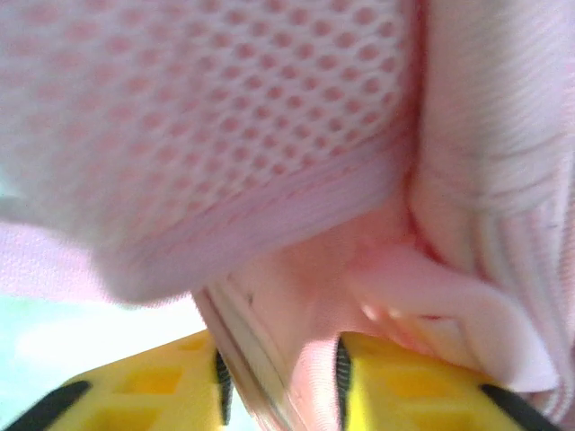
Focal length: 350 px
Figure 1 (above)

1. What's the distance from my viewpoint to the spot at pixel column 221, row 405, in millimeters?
89
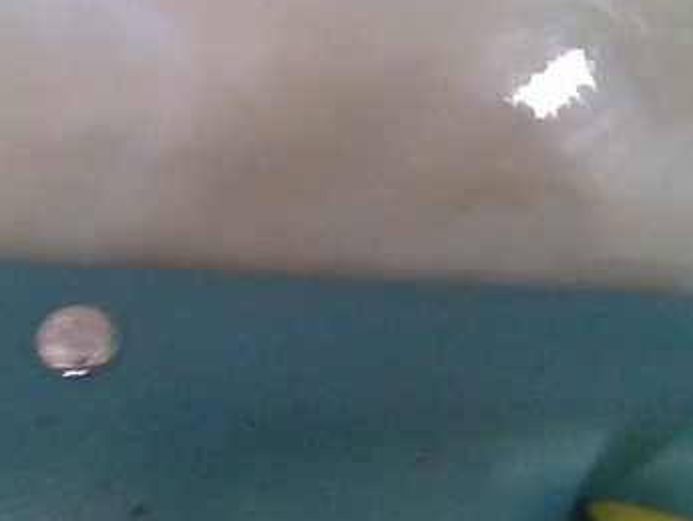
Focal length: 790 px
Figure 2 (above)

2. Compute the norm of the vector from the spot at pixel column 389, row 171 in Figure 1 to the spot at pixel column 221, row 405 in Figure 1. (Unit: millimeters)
70
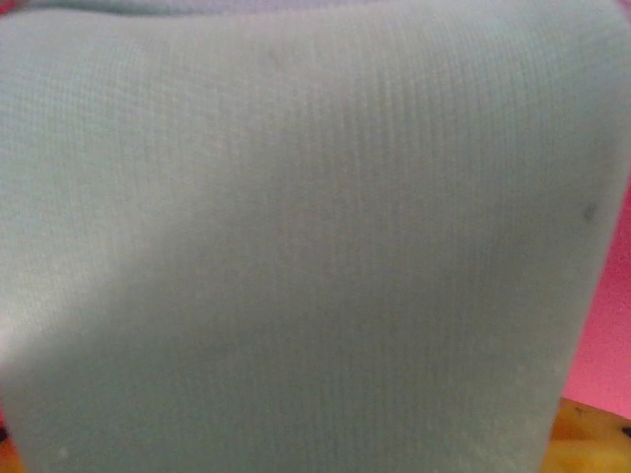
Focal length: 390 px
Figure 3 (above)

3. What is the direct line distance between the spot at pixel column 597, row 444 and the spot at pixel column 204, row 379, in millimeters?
61
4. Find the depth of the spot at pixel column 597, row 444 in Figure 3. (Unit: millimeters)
59
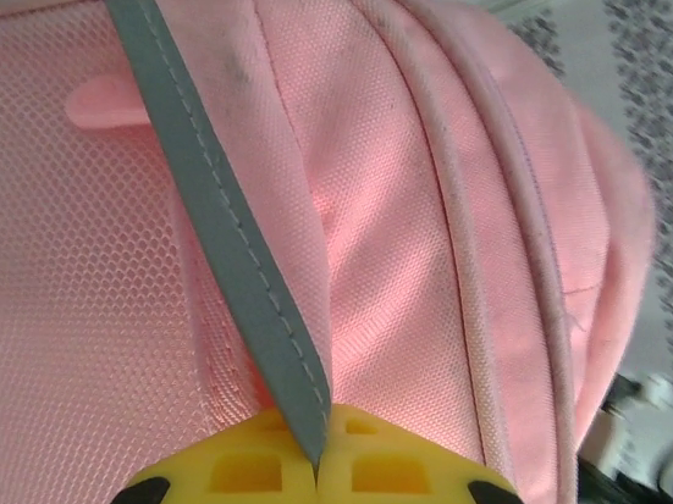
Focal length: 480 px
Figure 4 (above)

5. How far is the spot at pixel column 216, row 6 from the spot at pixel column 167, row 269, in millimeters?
53
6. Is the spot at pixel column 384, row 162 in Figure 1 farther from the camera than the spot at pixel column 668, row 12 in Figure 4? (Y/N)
N.
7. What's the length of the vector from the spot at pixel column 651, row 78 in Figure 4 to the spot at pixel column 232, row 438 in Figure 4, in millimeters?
777
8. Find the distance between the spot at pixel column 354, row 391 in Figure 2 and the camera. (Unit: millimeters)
80
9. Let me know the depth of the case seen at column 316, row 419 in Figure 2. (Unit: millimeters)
79
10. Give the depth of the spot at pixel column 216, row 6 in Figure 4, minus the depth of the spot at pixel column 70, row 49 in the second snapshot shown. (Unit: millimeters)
23
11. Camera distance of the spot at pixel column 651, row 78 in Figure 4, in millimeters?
659
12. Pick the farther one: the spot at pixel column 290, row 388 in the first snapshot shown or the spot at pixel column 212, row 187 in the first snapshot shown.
spot at pixel column 290, row 388 in the first snapshot shown
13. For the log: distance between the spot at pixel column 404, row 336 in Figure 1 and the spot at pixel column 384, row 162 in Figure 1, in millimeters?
38
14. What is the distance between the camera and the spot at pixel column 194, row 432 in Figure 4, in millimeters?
88
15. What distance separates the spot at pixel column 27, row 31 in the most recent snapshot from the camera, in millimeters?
81
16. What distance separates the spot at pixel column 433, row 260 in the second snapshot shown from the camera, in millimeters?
88
